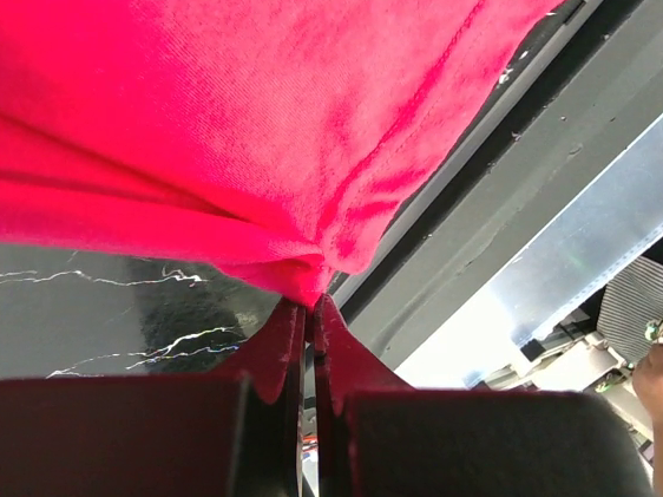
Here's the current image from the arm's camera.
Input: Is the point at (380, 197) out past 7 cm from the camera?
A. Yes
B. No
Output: A
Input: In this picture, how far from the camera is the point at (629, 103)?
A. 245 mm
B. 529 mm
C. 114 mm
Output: A
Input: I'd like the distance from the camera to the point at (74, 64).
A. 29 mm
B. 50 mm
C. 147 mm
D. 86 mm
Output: D
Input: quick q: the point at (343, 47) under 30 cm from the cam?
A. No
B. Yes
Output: B
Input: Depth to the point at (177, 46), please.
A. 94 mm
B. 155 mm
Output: A
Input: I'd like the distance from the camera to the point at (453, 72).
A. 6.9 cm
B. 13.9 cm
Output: B
